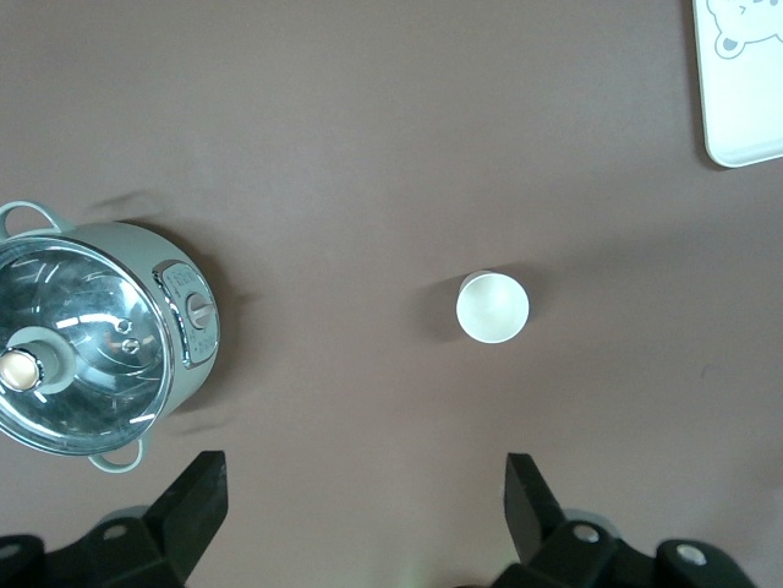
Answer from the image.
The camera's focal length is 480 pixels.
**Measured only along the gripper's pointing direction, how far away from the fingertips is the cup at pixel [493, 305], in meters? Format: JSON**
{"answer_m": 0.347}

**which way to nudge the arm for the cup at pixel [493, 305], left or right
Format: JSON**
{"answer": "right"}

